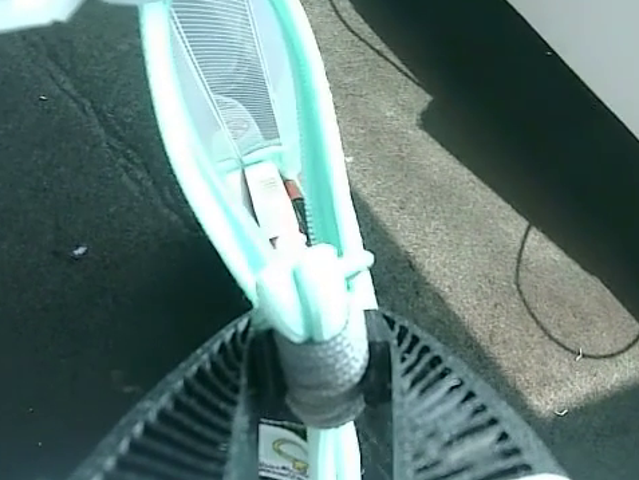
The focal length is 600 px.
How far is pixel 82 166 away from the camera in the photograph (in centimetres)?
35.2

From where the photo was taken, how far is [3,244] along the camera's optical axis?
1.081 feet

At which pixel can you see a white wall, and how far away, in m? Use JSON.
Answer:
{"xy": [623, 54], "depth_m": 0.394}

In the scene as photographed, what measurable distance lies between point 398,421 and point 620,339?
13.00 inches

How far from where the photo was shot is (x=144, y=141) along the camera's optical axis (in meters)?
0.363

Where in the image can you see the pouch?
(237, 67)

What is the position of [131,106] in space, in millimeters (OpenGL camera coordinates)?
(-110, 79, -369)

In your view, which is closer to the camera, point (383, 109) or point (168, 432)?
point (168, 432)

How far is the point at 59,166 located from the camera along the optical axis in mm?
349

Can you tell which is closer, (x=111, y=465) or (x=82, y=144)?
(x=111, y=465)

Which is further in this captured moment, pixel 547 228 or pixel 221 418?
pixel 547 228

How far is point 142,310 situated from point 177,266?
30 mm

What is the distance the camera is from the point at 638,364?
1.200 ft

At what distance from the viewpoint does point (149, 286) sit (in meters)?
0.335

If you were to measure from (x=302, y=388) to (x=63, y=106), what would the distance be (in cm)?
30.1

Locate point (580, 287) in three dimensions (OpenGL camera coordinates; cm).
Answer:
(16.8, -3.1, -37.8)

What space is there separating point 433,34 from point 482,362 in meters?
0.238

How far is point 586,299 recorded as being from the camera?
37.6 centimetres

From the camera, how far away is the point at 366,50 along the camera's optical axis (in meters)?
0.418
